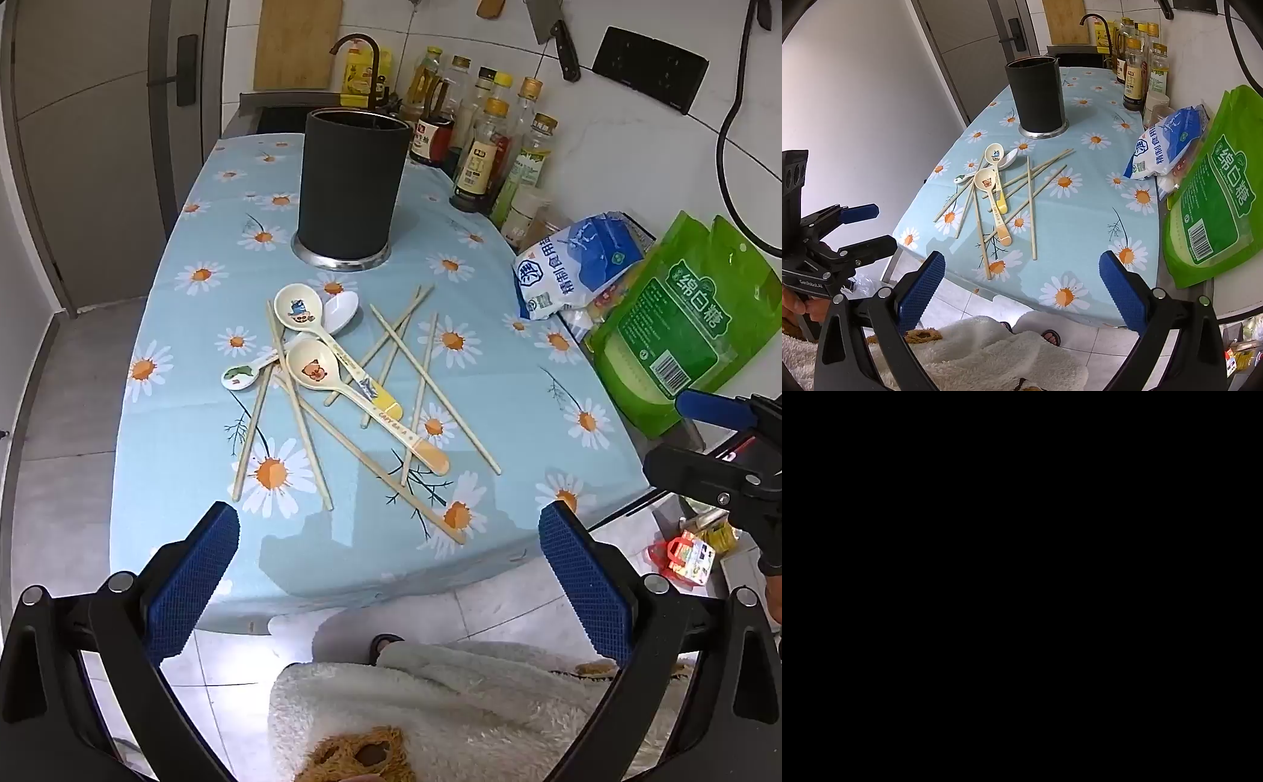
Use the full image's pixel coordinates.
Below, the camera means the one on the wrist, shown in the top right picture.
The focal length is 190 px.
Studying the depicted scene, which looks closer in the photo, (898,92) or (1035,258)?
(1035,258)

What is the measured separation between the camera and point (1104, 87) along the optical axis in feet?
1.73

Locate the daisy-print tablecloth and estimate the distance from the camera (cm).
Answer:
(1084, 230), 25.7 cm

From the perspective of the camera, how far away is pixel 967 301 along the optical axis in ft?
3.52

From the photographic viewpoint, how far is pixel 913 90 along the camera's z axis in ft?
4.04

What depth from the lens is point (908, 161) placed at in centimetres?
136.8

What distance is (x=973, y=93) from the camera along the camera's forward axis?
155.3cm

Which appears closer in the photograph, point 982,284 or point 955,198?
point 982,284

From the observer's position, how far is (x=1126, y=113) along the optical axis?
408 mm

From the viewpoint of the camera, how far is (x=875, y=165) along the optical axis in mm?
1078

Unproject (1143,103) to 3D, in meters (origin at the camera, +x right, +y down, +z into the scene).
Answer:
(0.321, -0.247, 0.389)

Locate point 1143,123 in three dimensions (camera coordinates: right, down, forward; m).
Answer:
(0.279, -0.168, 0.352)

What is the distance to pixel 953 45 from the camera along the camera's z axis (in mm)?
1153

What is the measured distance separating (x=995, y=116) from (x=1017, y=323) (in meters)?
1.05

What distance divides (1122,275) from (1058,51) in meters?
1.36

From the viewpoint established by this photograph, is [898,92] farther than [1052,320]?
Yes

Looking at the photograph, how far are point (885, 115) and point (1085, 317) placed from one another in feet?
5.22

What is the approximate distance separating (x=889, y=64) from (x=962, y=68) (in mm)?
656

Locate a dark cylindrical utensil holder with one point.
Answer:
[1038, 93]
